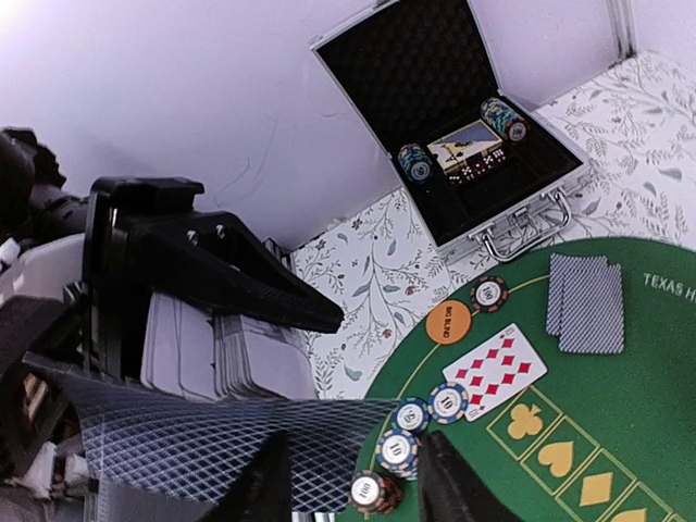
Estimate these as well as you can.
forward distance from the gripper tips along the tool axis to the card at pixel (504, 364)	18 centimeters
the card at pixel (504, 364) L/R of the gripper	right
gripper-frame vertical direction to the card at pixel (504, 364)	down
